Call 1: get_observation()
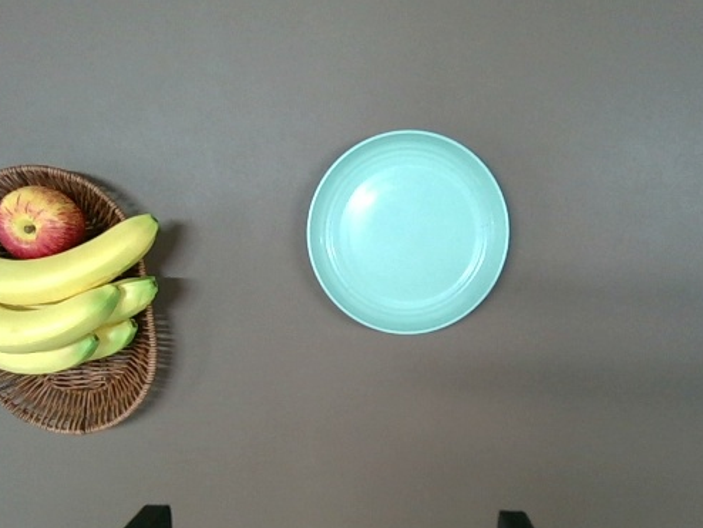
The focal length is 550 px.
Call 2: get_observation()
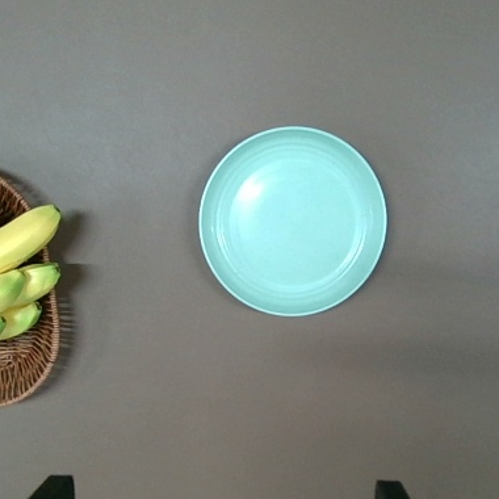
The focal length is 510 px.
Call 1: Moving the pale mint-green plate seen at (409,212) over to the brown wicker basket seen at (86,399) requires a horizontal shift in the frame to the left.
